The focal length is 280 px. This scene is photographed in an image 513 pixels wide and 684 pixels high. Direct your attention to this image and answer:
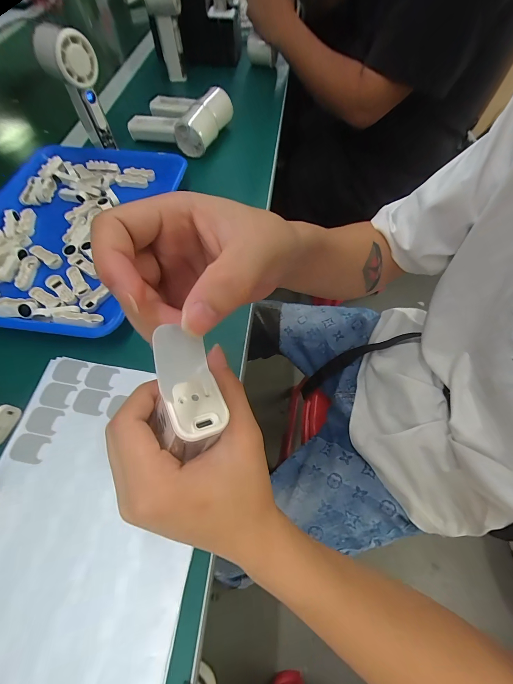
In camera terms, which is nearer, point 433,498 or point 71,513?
point 71,513

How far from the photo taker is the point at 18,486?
0.832ft

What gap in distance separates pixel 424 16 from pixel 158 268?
2.252 feet

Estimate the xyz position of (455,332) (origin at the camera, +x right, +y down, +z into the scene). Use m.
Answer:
(0.239, -0.012, 0.340)

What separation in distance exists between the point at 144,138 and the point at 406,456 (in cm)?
66.5

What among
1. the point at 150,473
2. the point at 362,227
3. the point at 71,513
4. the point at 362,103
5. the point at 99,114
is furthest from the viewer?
the point at 362,103

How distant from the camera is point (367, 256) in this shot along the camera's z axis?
288 millimetres

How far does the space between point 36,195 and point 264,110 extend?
0.531 meters

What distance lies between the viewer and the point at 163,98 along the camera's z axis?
0.512 meters

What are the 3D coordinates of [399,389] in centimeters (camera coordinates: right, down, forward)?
(20.6, 6.8, 40.8)

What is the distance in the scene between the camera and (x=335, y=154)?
2.013 ft

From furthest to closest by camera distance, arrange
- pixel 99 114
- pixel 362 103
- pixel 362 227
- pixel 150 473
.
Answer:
pixel 362 103 → pixel 99 114 → pixel 362 227 → pixel 150 473

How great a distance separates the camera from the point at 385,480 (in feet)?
1.317

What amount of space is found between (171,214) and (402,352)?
1.325 feet

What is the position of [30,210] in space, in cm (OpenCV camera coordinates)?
(-32.6, -18.9, 41.0)

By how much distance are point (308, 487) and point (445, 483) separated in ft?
0.592

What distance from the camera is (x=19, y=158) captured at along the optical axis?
1.266 meters

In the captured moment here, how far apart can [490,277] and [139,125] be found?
1.866 ft

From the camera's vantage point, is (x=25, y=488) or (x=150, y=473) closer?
(x=150, y=473)

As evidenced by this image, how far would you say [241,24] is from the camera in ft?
2.268

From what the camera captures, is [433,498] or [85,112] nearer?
[433,498]

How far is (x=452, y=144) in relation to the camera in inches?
27.57

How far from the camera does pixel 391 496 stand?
15.54 inches
